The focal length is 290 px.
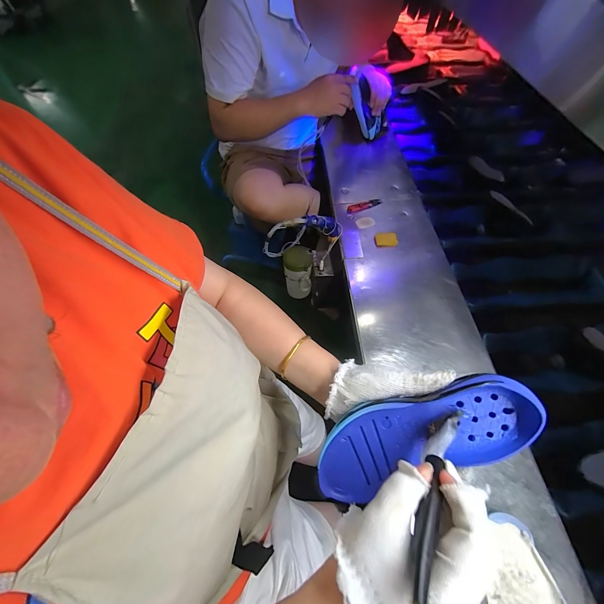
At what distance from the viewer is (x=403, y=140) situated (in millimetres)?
1012

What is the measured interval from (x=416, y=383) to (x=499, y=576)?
1.029ft

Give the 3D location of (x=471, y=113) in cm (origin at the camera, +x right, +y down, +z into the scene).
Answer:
(70.1, -77.8, 119.1)

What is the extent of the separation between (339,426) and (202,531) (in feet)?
0.50

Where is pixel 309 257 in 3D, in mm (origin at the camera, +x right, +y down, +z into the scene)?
(19, -113, 732)

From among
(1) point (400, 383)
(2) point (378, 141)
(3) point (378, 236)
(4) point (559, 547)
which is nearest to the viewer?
(1) point (400, 383)

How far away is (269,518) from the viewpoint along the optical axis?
1.257ft

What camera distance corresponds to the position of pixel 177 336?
0.20 metres

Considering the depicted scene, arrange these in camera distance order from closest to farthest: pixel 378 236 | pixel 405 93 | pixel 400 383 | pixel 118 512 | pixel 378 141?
1. pixel 118 512
2. pixel 400 383
3. pixel 378 236
4. pixel 378 141
5. pixel 405 93

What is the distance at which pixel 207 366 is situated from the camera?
207 millimetres

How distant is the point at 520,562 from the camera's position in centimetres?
37.6

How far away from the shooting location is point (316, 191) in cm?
90.0

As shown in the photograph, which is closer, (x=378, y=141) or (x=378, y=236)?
(x=378, y=236)

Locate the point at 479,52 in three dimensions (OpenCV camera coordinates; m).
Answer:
(0.886, -1.249, 1.442)

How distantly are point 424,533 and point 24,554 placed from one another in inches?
8.93

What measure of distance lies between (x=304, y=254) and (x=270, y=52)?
539 mm

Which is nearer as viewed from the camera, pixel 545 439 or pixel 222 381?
pixel 222 381

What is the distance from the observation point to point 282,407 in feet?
1.46

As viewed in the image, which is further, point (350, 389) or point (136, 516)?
point (350, 389)

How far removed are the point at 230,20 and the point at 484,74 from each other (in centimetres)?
121.3

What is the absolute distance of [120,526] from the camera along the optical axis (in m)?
0.16

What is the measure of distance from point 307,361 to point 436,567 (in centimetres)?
20.6

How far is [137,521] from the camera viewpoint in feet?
0.55
